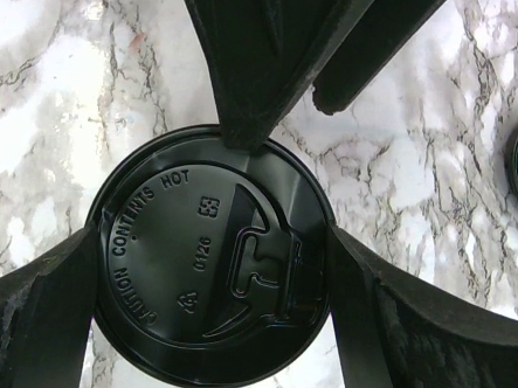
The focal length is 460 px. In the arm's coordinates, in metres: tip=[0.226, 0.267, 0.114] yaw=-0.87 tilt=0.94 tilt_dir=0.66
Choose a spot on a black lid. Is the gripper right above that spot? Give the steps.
Black lid: pixel (213, 302)
Where the gripper would land: (212, 241)
Gap right in the image ~ -0.001 m
Gap up in the image ~ -0.019 m
Image right, in the arm's axes = (cos(yaw), sin(yaw)) = (cos(-0.87), sin(-0.87)) = (0.645, -0.764)
Image up, in the arm's axes = (-sin(yaw), cos(yaw)) = (0.764, 0.645)
Move = gap right * image right + gap up * image up = -0.001 * (0.645, -0.764) + (-0.019) * (0.764, 0.645) = (-0.015, -0.011) m
New position = tip + move = (0.226, 0.267) + (-0.015, -0.011) = (0.211, 0.256) m
Length of the move = sqrt((-0.015)**2 + (-0.011)**2) = 0.019 m
Lined up (within 0.02 m)? 0.019 < 0.02, so yes
